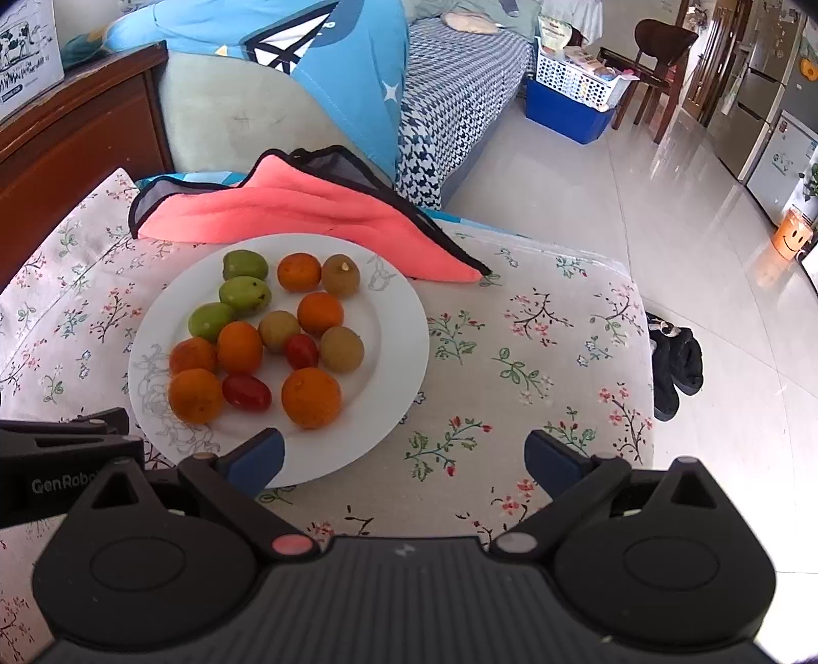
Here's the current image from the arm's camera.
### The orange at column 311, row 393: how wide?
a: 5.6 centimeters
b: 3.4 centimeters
b

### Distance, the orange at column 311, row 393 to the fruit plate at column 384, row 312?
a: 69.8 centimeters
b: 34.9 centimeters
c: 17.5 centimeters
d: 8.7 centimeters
d

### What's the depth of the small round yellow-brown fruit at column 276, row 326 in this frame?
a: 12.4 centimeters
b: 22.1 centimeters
b

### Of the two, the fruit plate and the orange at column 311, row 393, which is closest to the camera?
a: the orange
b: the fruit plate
a

